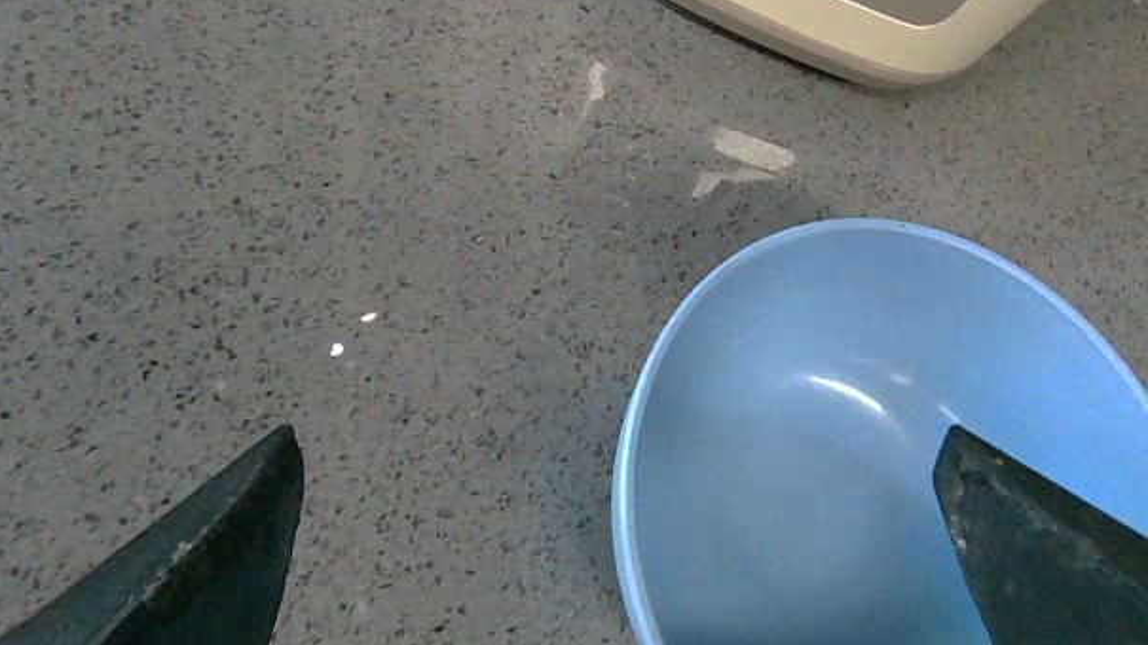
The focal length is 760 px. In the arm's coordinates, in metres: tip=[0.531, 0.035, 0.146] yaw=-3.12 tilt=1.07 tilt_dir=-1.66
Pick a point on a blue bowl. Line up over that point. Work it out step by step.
Blue bowl: pixel (845, 492)
Where the gripper would land: (491, 579)
Error right in the image ≈ 0.097 m
Error up in the image ≈ 0.026 m
Image right, in the arm's axes = (cos(yaw), sin(yaw)) = (cos(-3.12), sin(-3.12)) = (-1.000, -0.022)
Image up, in the arm's axes = (-sin(yaw), cos(yaw)) = (0.022, -1.000)
Move = error right × image right + error up × image up = 0.097 × (-1.000, -0.022) + 0.026 × (0.022, -1.000) = (-0.096, -0.028) m
Goal = tip + move = (0.531, 0.035) + (-0.096, -0.028) = (0.435, 0.007) m
Distance to move = √((-0.096)² + (-0.028)²) = 0.100 m
Lined up before moving (within 0.02 m)? 0.100 ≥ 0.02, so no
